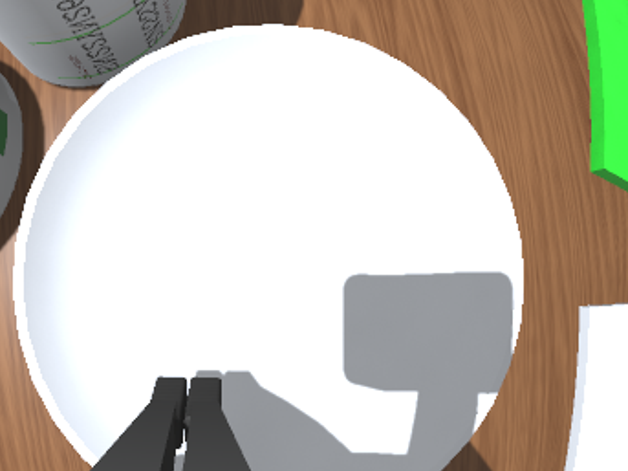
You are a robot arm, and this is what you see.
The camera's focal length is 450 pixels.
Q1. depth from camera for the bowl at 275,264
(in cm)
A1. In camera coordinates, the bowl at 275,264 has a depth of 14 centimeters.

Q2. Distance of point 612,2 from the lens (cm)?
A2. The z-distance from the camera to point 612,2 is 18 centimeters.

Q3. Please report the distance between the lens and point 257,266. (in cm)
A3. Point 257,266 appears at a camera distance of 14 centimeters.

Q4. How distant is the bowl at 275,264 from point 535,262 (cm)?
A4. A string stretched from point 535,262 to the bowl at 275,264 would measure 10 centimeters.

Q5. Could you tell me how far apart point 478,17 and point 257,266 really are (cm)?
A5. The distance separating point 478,17 and point 257,266 is roughly 14 centimeters.

